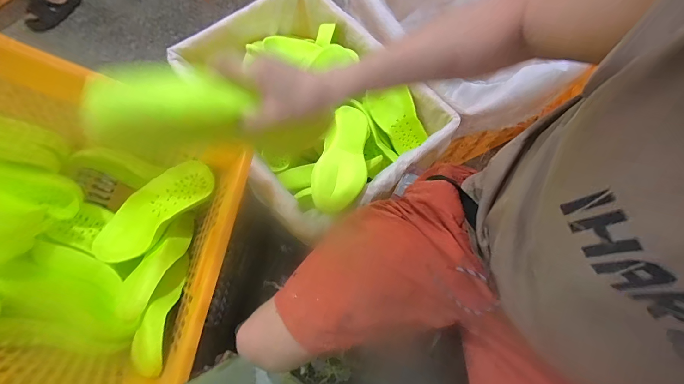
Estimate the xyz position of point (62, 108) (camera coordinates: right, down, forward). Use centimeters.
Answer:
(-50.3, -15.1, 56.6)

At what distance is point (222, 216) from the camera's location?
0.600 metres

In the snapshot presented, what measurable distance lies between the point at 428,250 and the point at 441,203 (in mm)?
74

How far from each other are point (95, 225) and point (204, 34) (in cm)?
57.2

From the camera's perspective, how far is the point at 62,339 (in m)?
0.634

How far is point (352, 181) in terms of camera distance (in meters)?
0.694

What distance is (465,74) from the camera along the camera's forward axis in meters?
0.385

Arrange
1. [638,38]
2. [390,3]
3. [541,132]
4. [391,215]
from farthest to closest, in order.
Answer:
[390,3] → [391,215] → [541,132] → [638,38]

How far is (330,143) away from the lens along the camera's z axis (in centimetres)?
69.8

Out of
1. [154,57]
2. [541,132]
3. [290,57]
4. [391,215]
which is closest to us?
[541,132]

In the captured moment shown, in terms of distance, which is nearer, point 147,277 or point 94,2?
point 147,277

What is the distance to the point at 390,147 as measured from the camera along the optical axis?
2.844 feet

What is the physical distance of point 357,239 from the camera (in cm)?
48.6

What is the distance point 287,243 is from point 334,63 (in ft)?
1.888

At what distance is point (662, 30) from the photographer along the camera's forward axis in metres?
0.162

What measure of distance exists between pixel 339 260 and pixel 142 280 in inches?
17.50

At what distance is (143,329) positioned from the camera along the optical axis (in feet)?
1.925

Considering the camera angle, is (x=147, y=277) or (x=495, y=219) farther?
(x=147, y=277)

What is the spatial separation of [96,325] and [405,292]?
659mm

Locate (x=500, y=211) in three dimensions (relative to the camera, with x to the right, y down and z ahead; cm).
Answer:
(19.2, 2.3, 37.9)

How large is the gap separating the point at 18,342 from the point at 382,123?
2.974ft

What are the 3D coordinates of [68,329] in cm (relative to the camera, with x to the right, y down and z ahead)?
(-56.1, 28.3, 64.5)

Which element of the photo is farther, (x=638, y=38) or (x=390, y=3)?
(x=390, y=3)
